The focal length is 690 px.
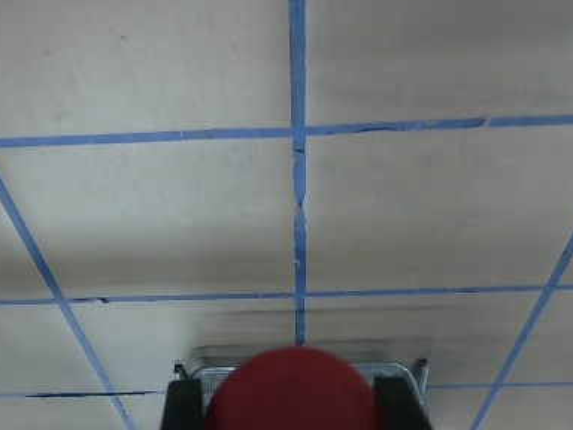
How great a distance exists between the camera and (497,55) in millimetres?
450

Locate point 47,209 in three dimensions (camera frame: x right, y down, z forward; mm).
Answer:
(-200, -4, 567)

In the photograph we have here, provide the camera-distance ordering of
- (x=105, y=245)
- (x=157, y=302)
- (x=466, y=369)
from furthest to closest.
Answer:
(x=466, y=369), (x=157, y=302), (x=105, y=245)

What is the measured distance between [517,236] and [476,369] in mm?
278

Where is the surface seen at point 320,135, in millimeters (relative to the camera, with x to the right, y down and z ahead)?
(24, -58, 504)

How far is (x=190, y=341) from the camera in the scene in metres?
0.771

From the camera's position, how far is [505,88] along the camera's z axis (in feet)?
1.555

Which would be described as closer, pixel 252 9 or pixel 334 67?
pixel 252 9

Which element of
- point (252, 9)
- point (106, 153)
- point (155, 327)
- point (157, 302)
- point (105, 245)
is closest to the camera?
point (252, 9)

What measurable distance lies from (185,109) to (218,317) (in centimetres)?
30.8

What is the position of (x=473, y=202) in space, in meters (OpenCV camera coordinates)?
(0.152, -0.011, 0.577)

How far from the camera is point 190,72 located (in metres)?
0.450

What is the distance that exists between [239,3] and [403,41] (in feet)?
0.352

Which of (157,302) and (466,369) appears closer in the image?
(157,302)

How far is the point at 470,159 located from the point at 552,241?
0.149m

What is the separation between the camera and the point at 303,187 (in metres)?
0.555

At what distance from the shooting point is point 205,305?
0.706m

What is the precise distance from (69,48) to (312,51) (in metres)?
0.156

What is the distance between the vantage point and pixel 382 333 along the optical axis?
0.764m

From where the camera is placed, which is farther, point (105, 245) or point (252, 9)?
point (105, 245)

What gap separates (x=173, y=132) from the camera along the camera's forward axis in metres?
0.495

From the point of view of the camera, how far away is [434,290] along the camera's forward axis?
69.2 centimetres

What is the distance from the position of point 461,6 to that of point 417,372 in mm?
523
